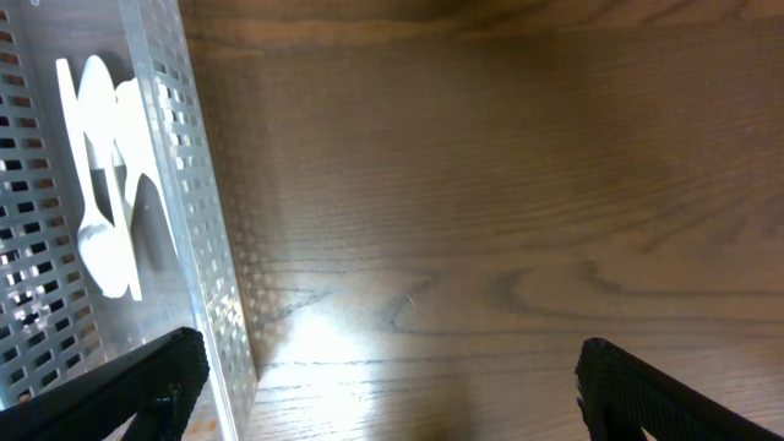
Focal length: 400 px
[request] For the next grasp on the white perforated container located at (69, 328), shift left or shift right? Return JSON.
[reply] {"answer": "left"}
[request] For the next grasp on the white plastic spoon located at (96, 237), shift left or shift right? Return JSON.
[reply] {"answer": "left"}
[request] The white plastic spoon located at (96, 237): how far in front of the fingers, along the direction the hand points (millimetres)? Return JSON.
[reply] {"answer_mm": 174}
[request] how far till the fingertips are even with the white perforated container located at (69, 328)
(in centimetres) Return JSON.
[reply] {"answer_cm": 14.0}
